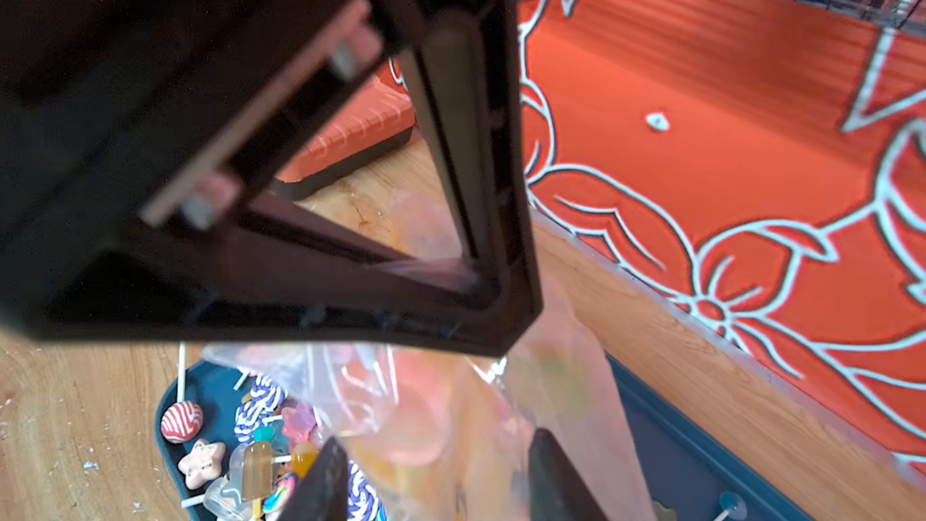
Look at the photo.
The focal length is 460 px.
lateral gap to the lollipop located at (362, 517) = 0.042m left
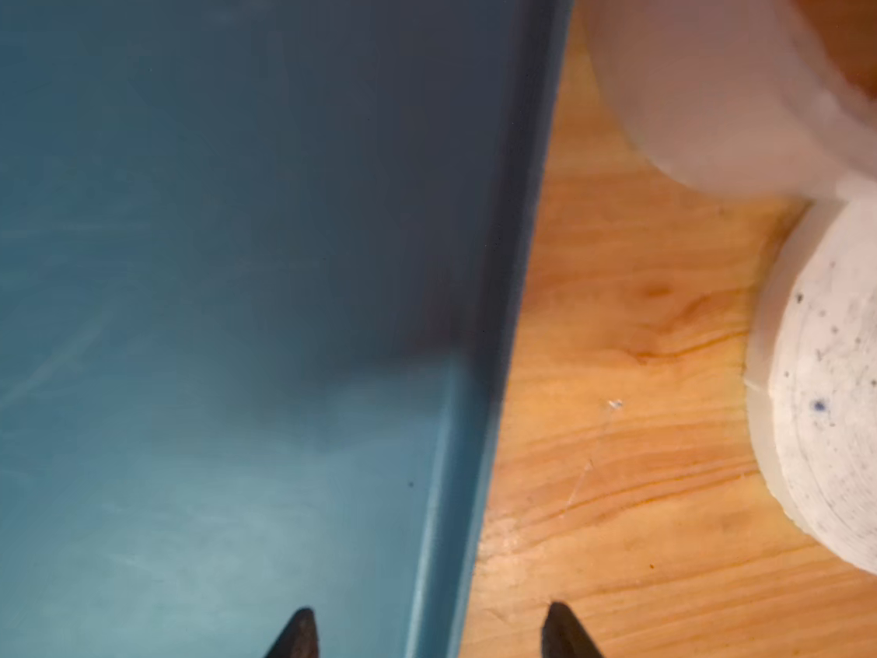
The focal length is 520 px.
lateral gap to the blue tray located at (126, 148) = 0.063m left
